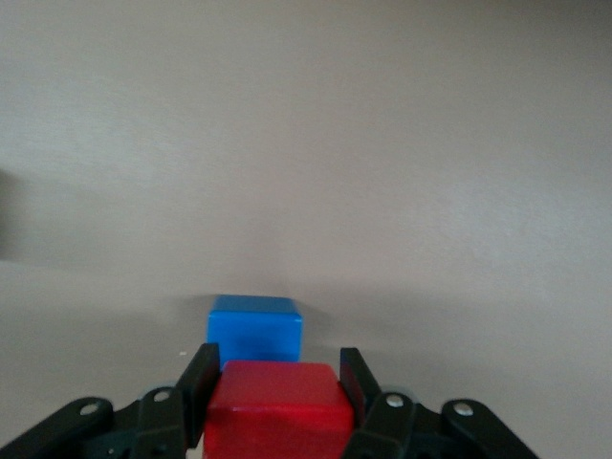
**is the red block at pixel (278, 414) closer than 0.05 metres to the camera
Return JSON.**
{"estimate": false}

**Give me the depth of the blue cube at pixel (255, 330). Give it in meters. Return JSON.**
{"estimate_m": 0.198}

**Which has the lower depth value, point (182, 50) or point (191, 397)? Return JSON.**
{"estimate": "point (191, 397)"}

